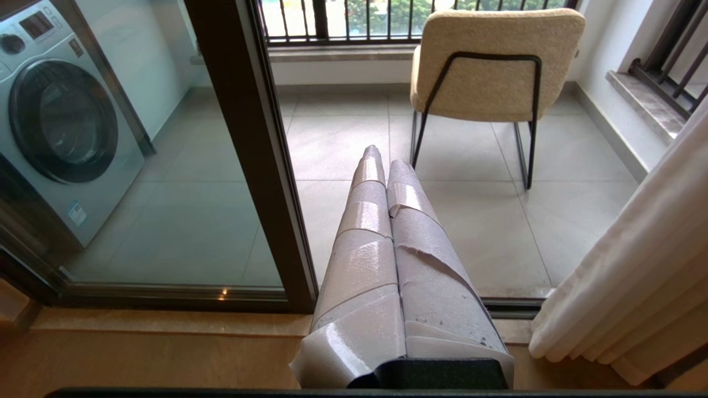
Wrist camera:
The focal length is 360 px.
Operator: Depth-wise, which is further back, point column 95, row 377 or point column 488, row 278?
Robot: point column 488, row 278
Operator: Report the depth value at point column 379, row 85. I need it in centimeters. Number only.
Robot: 235
Operator: Which is further off, point column 629, row 57 or point column 574, row 286?
Robot: point column 629, row 57
Operator: How far are point column 574, row 286 and point column 95, row 377 from each other in centimeters? Number only.
Robot: 148
Operator: is point column 355, row 68 nearer to camera compared to point column 656, row 48
(yes/no)
Robot: no
